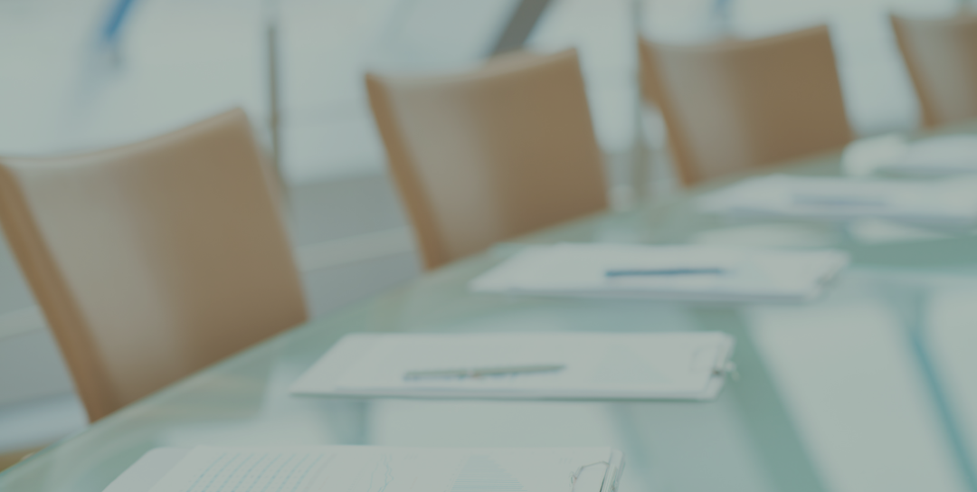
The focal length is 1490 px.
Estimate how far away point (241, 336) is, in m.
1.658
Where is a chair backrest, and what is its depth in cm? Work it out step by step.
Location: (489, 151)
Endpoints: (390, 163), (595, 137)
Size in the image = sqrt((595 - 390)**2 + (163 - 137)**2) = 207 px
Real size ~ 28.7 cm
Depth = focal length * real size / size in the image = 1490 * 28.7 / 207 = 206.6 cm
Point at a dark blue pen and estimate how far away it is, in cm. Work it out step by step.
Location: (664, 271)
Endpoints: (605, 272), (724, 270)
Size in the image = sqrt((724 - 605)**2 + (272 - 270)**2) = 119 px
Real size ~ 11.7 cm
Depth = focal length * real size / size in the image = 1490 * 11.7 / 119 = 146.5 cm
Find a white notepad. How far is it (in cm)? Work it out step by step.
Location: (495, 352)
Endpoints: (295, 383), (729, 364)
Size in the image = sqrt((729 - 295)**2 + (383 - 364)**2) = 434 px
Real size ~ 37.0 cm
Depth = focal length * real size / size in the image = 1490 * 37.0 / 434 = 127.0 cm
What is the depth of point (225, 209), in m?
1.661
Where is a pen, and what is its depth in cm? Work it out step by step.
Location: (481, 372)
Endpoints: (403, 376), (565, 366)
Size in the image = sqrt((565 - 403)**2 + (376 - 366)**2) = 162 px
Real size ~ 13.6 cm
Depth = focal length * real size / size in the image = 1490 * 13.6 / 162 = 125.1 cm
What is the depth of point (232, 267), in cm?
165.3
